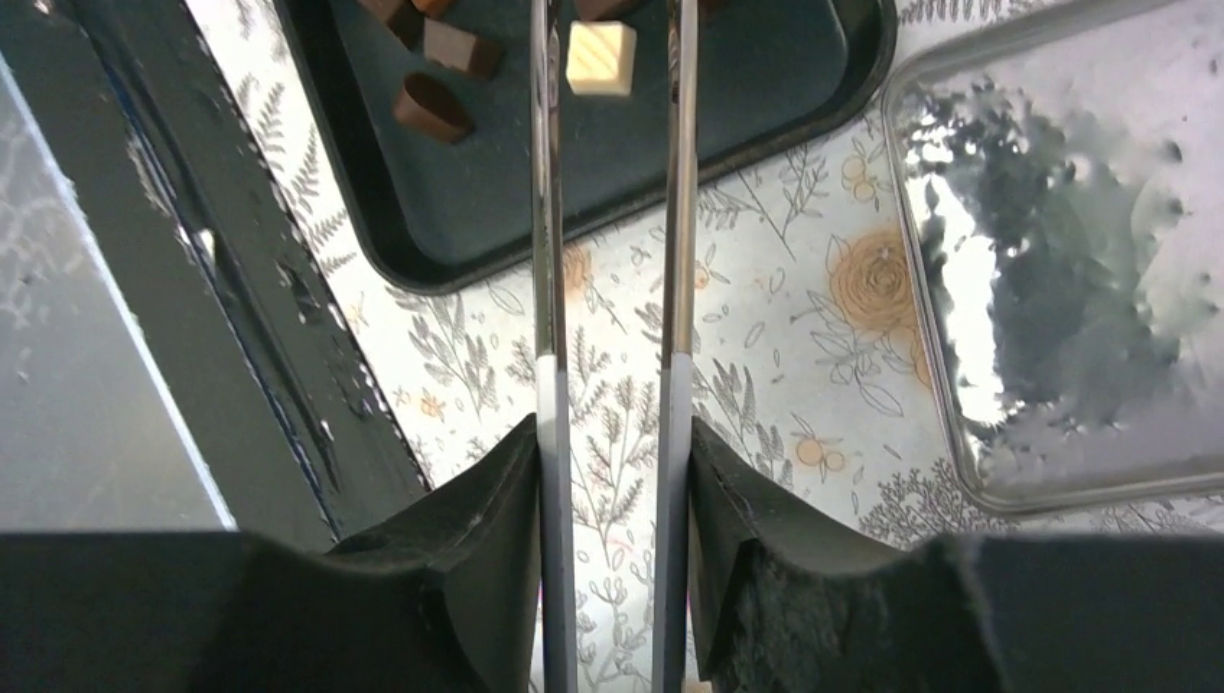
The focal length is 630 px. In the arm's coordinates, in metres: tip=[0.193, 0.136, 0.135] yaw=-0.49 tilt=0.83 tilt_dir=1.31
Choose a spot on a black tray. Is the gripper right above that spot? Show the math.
Black tray: at (797, 54)
Spot straight below the gripper: (690, 374)
Error right in the picture ≈ 0.044 m
Error up in the picture ≈ 0.134 m
Picture right, in the arm's axes = (cos(yaw), sin(yaw)) = (cos(-0.49), sin(-0.49)) = (0.882, -0.471)
Picture up, in the arm's axes = (-sin(yaw), cos(yaw)) = (0.471, 0.882)
Move = error right × picture right + error up × picture up = 0.044 × (0.882, -0.471) + 0.134 × (0.471, 0.882) = (0.102, 0.097) m
Target = tip + move = (0.193, 0.136) + (0.102, 0.097) = (0.295, 0.233) m
Length of the move = √(0.102² + 0.097²) = 0.141 m
Lined up (within 0.02 m)? 0.141 ≥ 0.02, so no
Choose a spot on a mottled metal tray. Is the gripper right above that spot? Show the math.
Mottled metal tray: at (1051, 116)
Spot straight below the gripper: (690, 374)
Error right in the picture ≈ 0.138 m
Error up in the picture ≈ 0.102 m
Picture right, in the arm's axes = (cos(yaw), sin(yaw)) = (cos(-0.49), sin(-0.49)) = (0.882, -0.471)
Picture up, in the arm's axes = (-sin(yaw), cos(yaw)) = (0.471, 0.882)
Move = error right × picture right + error up × picture up = 0.138 × (0.882, -0.471) + 0.102 × (0.471, 0.882) = (0.170, 0.025) m
Target = tip + move = (0.193, 0.136) + (0.170, 0.025) = (0.363, 0.161) m
Length of the move = √(0.170² + 0.025²) = 0.172 m
Lined up (within 0.02 m)? 0.172 ≥ 0.02, so no
